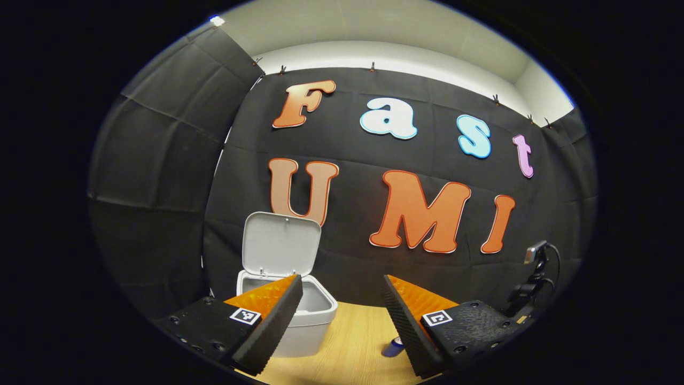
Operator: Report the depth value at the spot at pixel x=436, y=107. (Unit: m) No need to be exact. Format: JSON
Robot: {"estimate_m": 0.61}
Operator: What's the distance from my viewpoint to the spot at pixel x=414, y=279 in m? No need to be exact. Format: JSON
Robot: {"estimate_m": 0.60}
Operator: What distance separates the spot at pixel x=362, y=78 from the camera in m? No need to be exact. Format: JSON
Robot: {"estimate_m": 0.69}
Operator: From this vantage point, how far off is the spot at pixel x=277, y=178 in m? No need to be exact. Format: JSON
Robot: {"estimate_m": 0.71}
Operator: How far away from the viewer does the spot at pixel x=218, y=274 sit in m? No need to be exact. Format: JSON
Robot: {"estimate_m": 0.64}
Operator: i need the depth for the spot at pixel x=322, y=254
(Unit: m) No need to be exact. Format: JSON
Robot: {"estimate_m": 0.68}
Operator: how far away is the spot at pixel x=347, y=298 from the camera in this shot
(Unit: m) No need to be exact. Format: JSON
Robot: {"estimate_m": 0.67}
